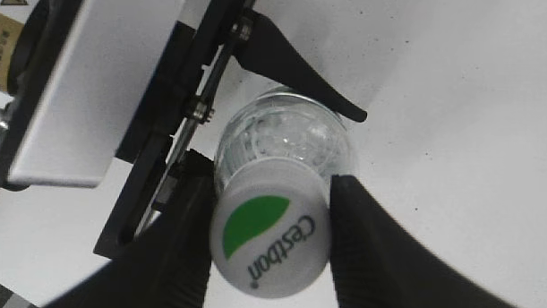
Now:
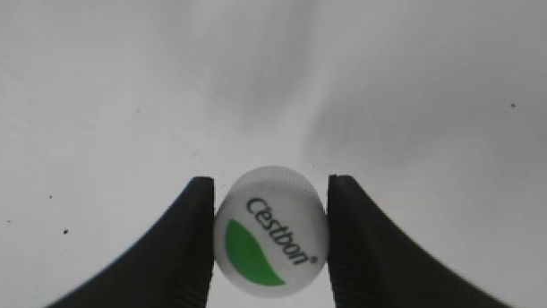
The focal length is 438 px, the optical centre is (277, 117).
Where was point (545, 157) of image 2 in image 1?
out of view
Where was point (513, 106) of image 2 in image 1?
out of view
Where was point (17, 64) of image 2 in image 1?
[443, 219]
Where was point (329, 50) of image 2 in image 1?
out of view
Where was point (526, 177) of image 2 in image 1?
out of view
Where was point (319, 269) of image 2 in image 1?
moved
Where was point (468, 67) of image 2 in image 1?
out of view
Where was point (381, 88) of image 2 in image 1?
out of view
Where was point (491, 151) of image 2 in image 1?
out of view
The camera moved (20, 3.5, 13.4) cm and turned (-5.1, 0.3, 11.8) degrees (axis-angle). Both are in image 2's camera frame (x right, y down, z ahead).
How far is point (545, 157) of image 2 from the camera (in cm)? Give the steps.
In image 1: out of view, so can't triangulate
Estimated depth ≈ 14.3 cm
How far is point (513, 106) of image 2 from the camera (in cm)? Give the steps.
In image 1: out of view, so can't triangulate
Estimated depth ≈ 13.9 cm
